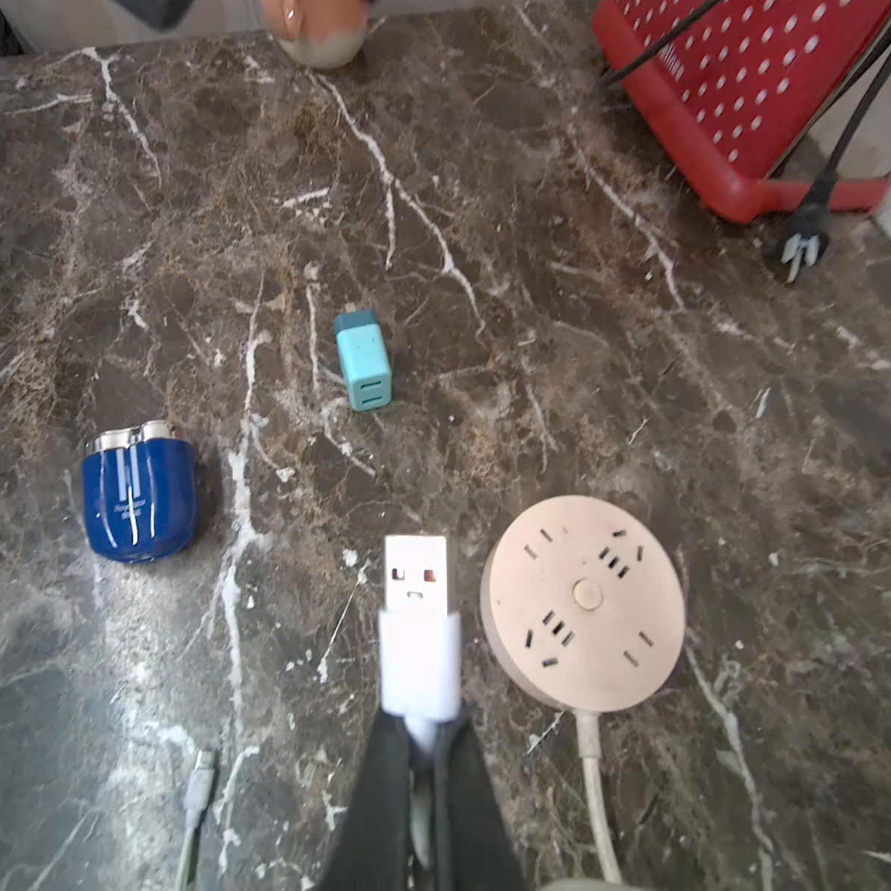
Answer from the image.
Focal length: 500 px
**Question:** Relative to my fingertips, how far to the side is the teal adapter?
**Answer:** It's 4.1 centimetres left.

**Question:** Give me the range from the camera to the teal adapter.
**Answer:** 30.0 centimetres or so.

